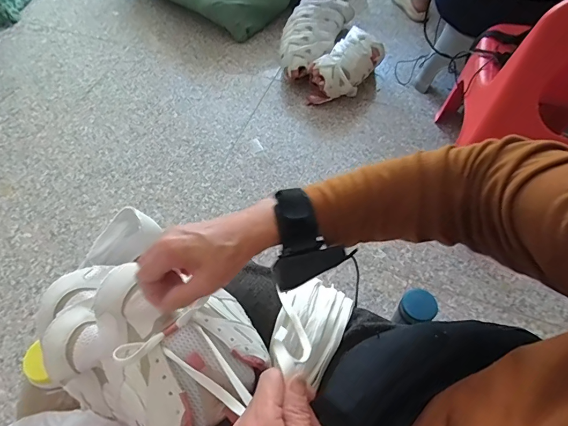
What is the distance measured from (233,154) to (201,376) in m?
0.88

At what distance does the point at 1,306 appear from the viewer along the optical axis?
3.063 ft

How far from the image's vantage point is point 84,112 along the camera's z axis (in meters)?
1.28

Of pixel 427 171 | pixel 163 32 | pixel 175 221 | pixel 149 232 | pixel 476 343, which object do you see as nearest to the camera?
pixel 427 171

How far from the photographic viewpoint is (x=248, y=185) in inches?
44.43

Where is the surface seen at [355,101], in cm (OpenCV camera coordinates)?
(23.7, -36.9, 128.4)

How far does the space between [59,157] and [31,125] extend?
187 millimetres

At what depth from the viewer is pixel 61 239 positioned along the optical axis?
103.3cm

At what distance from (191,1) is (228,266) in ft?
4.55

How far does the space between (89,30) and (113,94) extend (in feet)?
1.29

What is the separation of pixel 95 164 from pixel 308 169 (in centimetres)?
64.4

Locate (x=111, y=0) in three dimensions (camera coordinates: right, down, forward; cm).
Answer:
(-71.1, -87.6, 159.6)

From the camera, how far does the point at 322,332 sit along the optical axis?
46.7cm

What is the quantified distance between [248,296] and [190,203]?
0.63 meters

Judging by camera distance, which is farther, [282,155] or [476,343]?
[282,155]

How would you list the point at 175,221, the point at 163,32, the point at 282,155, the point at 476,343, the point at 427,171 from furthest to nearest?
1. the point at 163,32
2. the point at 282,155
3. the point at 175,221
4. the point at 476,343
5. the point at 427,171

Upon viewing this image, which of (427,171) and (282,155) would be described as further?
(282,155)

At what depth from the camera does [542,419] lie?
0.801ft

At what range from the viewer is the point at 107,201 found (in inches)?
43.37

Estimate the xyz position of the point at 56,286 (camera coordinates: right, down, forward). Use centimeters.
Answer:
(-26.3, 8.5, 44.7)

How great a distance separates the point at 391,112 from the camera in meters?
1.24

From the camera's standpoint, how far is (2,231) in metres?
1.04

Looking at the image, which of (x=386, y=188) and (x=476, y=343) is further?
(x=476, y=343)
